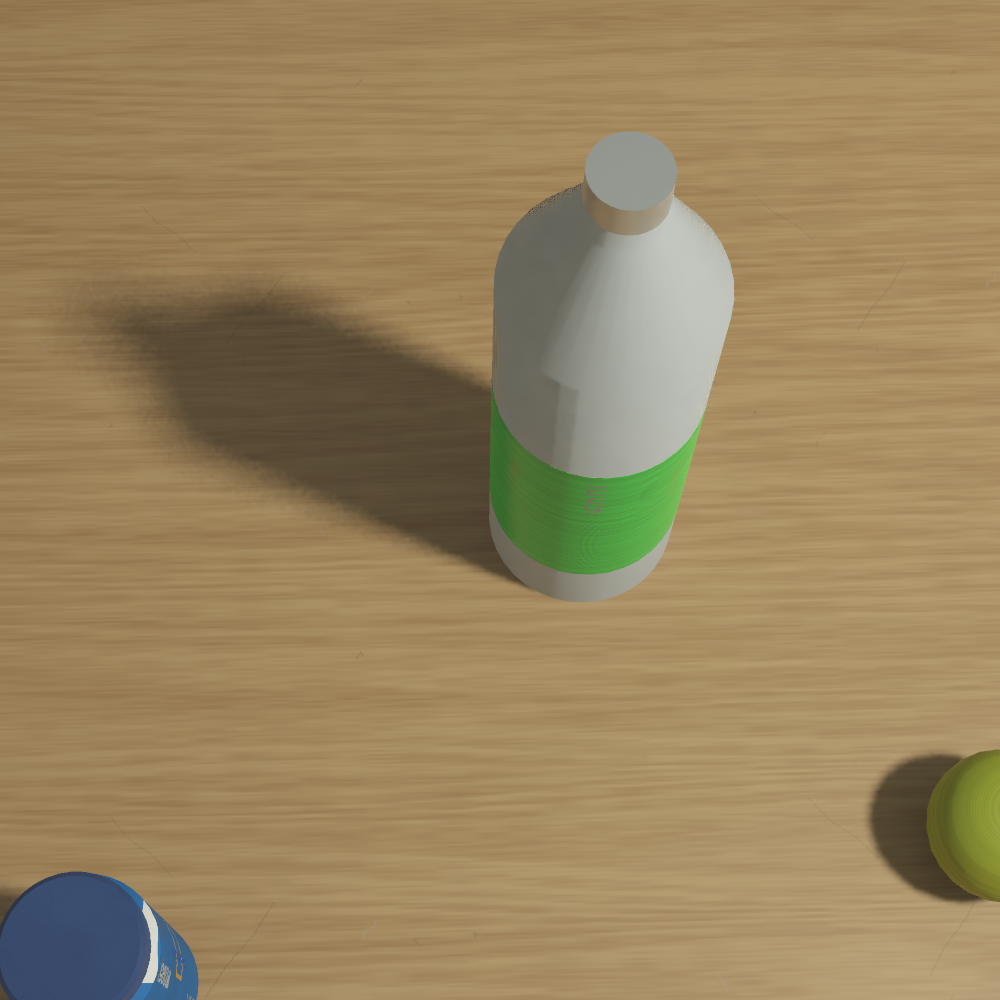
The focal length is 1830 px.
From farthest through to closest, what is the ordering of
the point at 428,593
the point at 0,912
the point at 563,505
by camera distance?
the point at 428,593 > the point at 0,912 > the point at 563,505

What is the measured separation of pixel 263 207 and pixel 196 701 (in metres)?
0.264

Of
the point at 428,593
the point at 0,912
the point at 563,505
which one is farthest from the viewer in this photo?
the point at 428,593

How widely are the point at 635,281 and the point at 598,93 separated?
38.0 centimetres

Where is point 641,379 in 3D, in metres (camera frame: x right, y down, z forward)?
(0.050, -0.043, 0.648)

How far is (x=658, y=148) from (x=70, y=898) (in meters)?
0.350

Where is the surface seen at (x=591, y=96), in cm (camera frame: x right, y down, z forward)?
(4.9, -21.4, 97.2)

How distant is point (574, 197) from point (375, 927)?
0.355m

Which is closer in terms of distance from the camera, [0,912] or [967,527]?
[0,912]

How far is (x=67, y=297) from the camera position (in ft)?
3.031

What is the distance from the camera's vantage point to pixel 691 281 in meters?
0.635

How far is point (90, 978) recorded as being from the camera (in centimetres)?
67.5

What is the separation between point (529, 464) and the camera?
73.8cm

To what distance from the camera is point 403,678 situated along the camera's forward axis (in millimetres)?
852

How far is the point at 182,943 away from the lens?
2.540 feet

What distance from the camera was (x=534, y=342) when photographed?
0.650m

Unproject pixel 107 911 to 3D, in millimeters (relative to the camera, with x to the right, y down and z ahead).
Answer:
(-147, 154, 684)

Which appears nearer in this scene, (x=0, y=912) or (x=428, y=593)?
(x=0, y=912)

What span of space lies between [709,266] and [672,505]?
17.7 centimetres

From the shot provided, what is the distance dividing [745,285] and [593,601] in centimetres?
18.8

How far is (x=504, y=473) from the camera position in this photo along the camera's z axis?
2.547 feet

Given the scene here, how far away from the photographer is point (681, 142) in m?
0.962

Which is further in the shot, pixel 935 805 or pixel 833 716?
pixel 833 716
